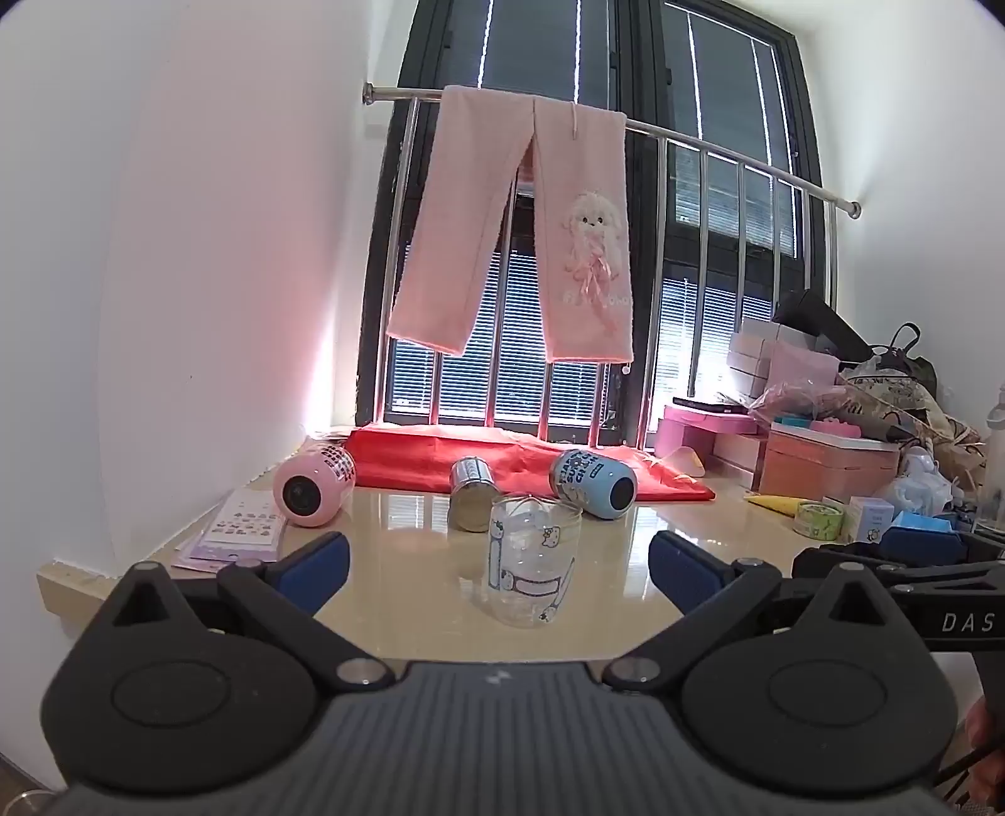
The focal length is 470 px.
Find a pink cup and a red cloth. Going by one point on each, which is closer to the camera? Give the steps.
Pink cup: at (315, 480), depth ≈ 48.0 cm
Red cloth: at (396, 457), depth ≈ 80.2 cm
Depths: 48.0 < 80.2
Closer: pink cup
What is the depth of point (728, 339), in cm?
117.2
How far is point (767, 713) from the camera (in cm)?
4.4
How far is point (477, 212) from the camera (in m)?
0.973
